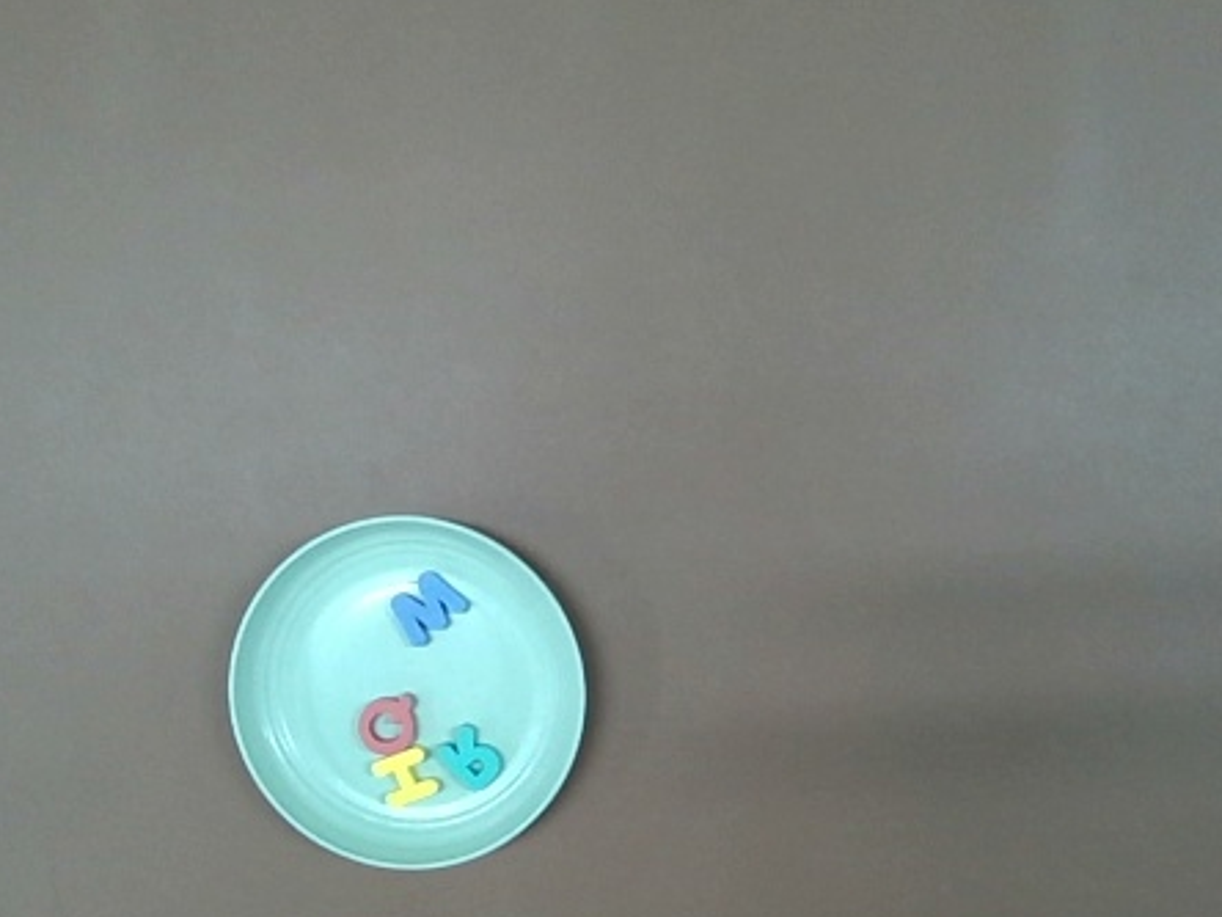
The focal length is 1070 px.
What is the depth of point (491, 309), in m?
0.592
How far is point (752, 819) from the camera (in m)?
0.621
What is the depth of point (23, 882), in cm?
63.5
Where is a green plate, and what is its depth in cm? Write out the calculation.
Position in the image: (392, 609)
Edges: (229, 693), (584, 693)
Apparent size = 584 - 229 = 355 px
Real size ≈ 19.8 cm
Depth = focal length * real size / apparent size = 1070 * 19.8 / 355 = 59.7 cm
